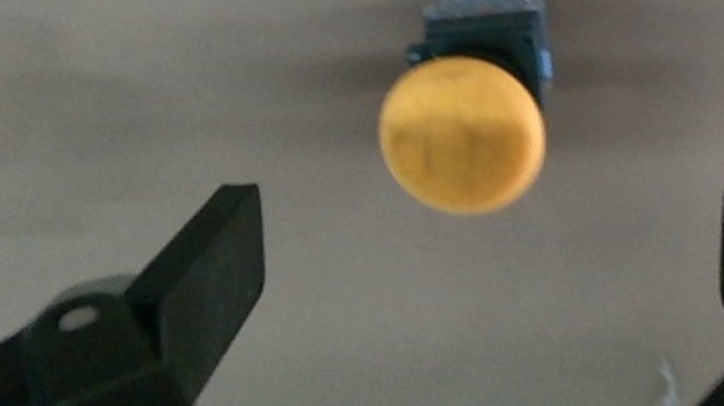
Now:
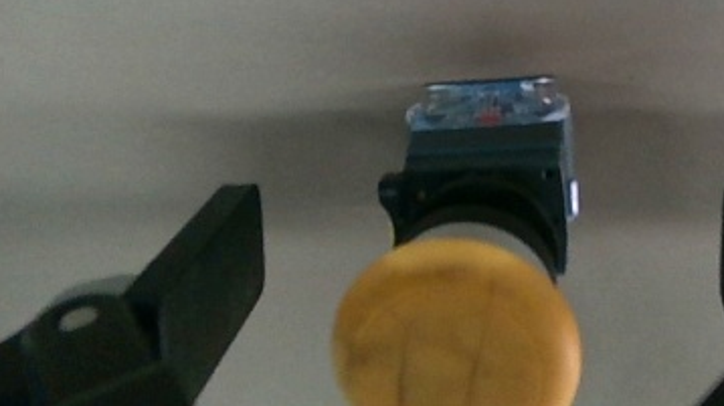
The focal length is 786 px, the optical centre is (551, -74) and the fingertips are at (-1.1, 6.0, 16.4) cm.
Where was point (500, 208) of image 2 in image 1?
[490, 54]
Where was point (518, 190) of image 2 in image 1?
[504, 48]
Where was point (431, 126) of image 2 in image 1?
[442, 16]
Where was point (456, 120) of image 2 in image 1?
[460, 13]
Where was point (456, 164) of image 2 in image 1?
[460, 37]
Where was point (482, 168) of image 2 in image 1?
[478, 38]
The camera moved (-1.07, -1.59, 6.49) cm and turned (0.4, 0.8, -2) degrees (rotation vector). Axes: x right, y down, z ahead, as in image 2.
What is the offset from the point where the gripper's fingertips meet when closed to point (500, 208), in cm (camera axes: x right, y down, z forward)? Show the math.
Same point in image 1: (490, 54)
Lens distortion: small
Corrected for the turn = (490, 54) rotated by (-0.4, -0.8, 2) degrees = (474, 57)
Shift in y = 57 - 208 = -151 px
Pixels from centre = 57 - (-74) = 131 px
Depth = (focal length * move down - pixels from centre * move ahead) / shift = (786 * (-1.59) - 131 * 6.49) / (-151) = (-1249.74 - 850.19) / (-151) = -2099.93 / (-151) = 13.9 cm
Right of the camera = (x - centre x) * depth / focal length = (500 - 551) * 13.9 / 786 = -0.9 cm
Down from the camera = (y - centre y) * depth / focal length = (208 - (-74)) * 13.9 / 786 = 5.0 cm
From the fingertips = (right, down, depth) - fingertips = (-0.9, 5.0, 13.9) - (-1.1, 6.0, 16.4) = (0.2, -1.0, -2.5) cm
Between the fingers? maybe
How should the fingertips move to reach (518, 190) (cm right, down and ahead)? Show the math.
Same point in image 1: (504, 48)
Lens distortion: small
Corrected for the turn = (504, 48) rotated by (-0.4, -0.8, 2) degrees = (489, 52)
Shift in y = 52 - 190 = -138 px
Pixels from centre = 52 - (-74) = 126 px
Depth = (focal length * move down - pixels from centre * move ahead) / shift = (786 * (-1.59) - 126 * 6.49) / (-138) = (-1249.74 - 817.74) / (-138) = -2067.48 / (-138) = 15.0 cm
Right of the camera = (x - centre x) * depth / focal length = (518 - 551) * 15.0 / 786 = -0.6 cm
Down from the camera = (y - centre y) * depth / focal length = (190 - (-74)) * 15.0 / 786 = 5.0 cm
From the fingertips = (right, down, depth) - fingertips = (-0.6, 5.0, 15.0) - (-1.1, 6.0, 16.4) = (0.5, -1.0, -1.4) cm
Between the fingers? maybe
